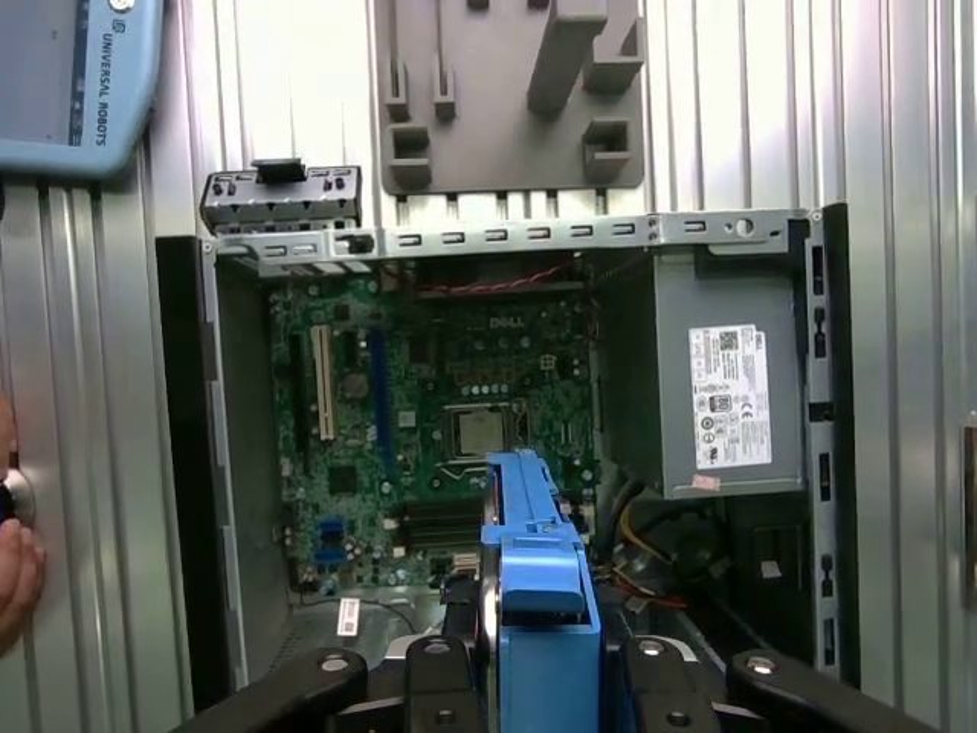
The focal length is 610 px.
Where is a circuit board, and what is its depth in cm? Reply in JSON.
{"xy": [402, 385], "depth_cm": 46.4}
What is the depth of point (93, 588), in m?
0.479
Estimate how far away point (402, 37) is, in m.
0.464
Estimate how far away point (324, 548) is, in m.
0.464
